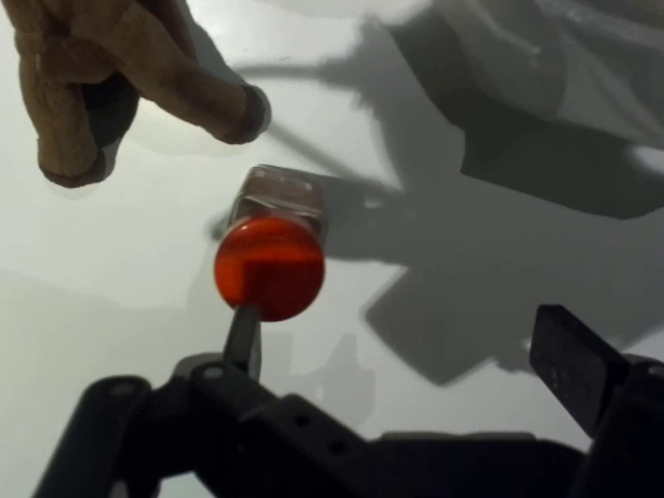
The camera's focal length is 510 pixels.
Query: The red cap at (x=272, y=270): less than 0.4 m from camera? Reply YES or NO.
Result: YES
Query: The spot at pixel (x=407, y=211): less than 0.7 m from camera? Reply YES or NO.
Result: YES
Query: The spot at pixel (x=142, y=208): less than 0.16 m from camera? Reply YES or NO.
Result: NO
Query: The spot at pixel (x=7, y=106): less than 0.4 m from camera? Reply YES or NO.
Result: YES
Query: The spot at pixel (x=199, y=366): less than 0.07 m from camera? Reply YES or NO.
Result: NO
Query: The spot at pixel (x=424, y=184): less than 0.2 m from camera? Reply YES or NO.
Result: NO
